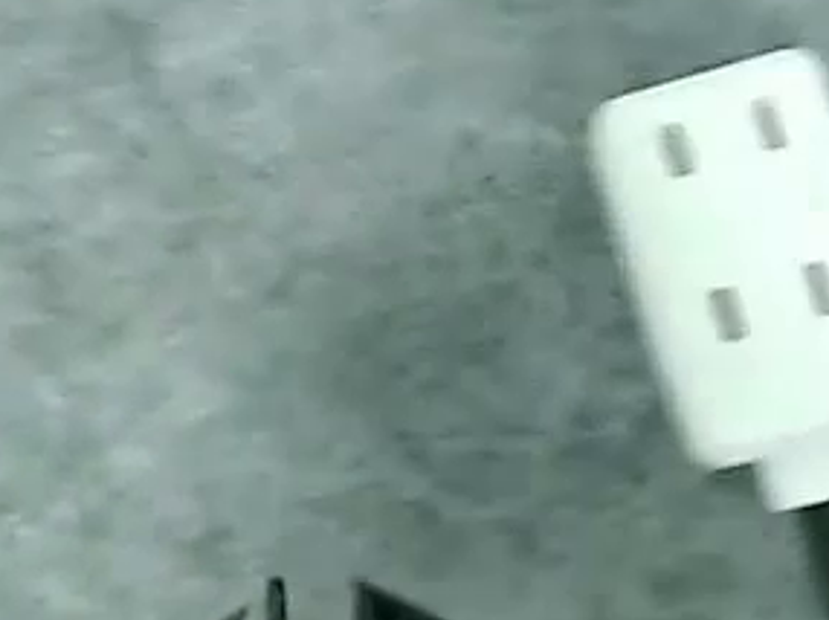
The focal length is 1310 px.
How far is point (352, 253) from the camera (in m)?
0.159
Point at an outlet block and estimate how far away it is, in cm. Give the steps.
Position in the image: (757, 256)
Opposite edges: (701, 75), (805, 437)
Apparent size = sqrt((805 - 701)**2 + (437 - 75)**2) = 377 px
Physical size ~ 4.3 cm
Depth = focal length * physical size / apparent size = 1310 * 4.3 / 377 = 14.9 cm
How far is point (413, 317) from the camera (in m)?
0.159
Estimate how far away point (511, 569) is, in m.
0.157
